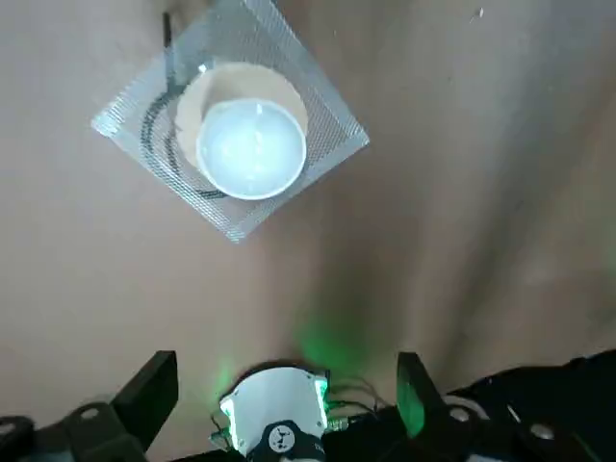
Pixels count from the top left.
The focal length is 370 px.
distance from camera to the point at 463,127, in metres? 0.423
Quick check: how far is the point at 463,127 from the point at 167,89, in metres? 0.333
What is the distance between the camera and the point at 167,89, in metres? 0.217
